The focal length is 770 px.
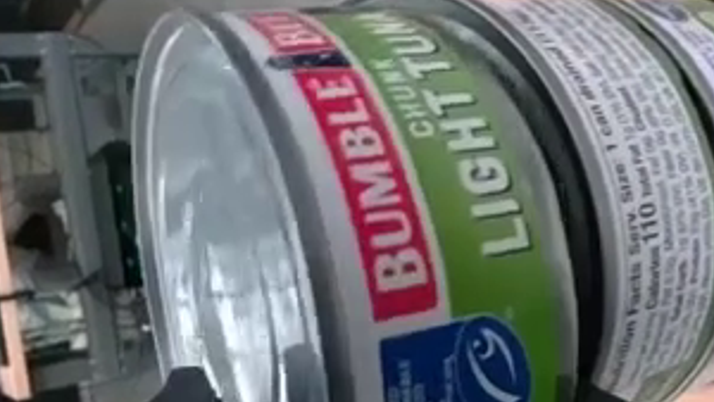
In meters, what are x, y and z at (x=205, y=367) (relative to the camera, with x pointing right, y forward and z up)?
(-0.024, 0.117, -0.026)

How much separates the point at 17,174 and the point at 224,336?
10.140ft

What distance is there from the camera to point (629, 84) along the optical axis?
0.112 metres

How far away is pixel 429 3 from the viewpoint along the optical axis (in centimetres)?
12.0

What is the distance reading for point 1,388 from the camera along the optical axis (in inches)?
101.36

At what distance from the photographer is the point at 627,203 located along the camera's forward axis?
0.104m

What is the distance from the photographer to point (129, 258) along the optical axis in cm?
263.6

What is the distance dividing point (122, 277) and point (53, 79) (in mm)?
774

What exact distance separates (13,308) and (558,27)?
8.843 ft

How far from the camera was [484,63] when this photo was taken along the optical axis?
10.7 cm

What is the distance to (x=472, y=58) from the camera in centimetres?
10.6

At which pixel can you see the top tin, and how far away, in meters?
(355, 293), 0.083 meters

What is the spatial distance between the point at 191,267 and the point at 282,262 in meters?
0.033

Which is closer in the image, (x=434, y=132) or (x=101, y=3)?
(x=434, y=132)

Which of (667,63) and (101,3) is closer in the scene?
(667,63)

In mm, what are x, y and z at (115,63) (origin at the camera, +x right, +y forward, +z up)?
(-927, 2950, 523)

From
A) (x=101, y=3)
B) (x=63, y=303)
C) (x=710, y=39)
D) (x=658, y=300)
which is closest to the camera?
(x=658, y=300)

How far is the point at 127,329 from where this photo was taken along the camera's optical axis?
273.1cm
